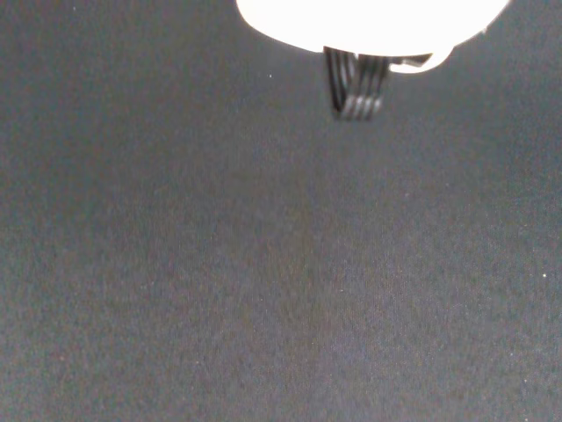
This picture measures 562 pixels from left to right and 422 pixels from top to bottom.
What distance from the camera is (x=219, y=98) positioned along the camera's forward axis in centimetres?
24.3

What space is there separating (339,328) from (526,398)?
9.1 cm

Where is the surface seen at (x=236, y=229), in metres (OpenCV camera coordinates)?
(-0.022, 0.008, 0.250)

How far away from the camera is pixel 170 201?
9.89 inches

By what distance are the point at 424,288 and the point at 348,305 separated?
0.036m

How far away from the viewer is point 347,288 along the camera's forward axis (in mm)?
249

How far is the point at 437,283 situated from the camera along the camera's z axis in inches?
9.65

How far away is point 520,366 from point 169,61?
210 millimetres

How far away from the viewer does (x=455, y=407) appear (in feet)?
0.825

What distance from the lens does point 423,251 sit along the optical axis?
24.4 centimetres

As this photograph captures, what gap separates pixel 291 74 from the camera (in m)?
0.239

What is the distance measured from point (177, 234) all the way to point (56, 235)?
2.31 inches

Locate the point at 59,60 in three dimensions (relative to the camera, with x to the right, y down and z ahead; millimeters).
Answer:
(-102, -69, 247)

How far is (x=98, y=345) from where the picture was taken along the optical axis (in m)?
0.263

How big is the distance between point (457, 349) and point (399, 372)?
0.028 m

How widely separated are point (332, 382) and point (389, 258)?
65mm

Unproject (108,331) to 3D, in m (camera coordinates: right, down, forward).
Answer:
(-0.085, 0.058, 0.262)

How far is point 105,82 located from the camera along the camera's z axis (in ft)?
0.810
